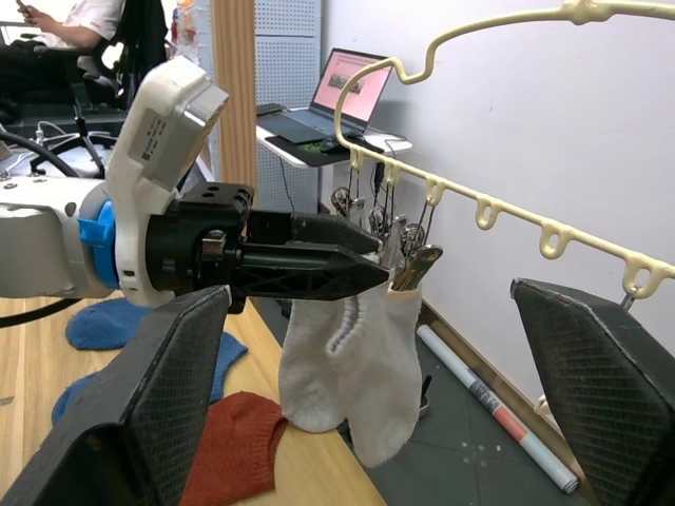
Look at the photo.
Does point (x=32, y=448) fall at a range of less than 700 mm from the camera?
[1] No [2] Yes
[2]

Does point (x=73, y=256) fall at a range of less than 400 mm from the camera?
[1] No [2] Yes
[2]

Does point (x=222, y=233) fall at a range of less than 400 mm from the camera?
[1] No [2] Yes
[2]

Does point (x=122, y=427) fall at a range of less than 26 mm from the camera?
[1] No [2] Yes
[1]

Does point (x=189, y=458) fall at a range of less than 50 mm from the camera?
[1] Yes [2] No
[2]

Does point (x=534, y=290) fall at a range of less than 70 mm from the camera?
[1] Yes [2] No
[2]

